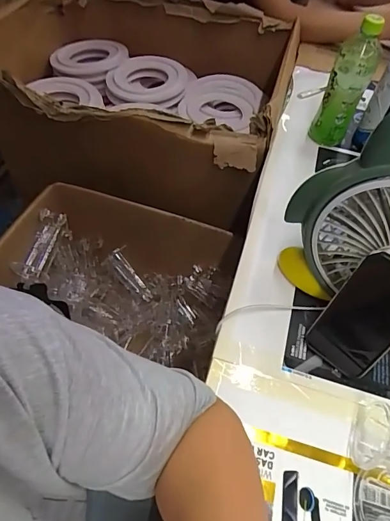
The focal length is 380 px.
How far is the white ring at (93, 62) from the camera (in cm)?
100.1
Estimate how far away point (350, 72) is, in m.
0.617
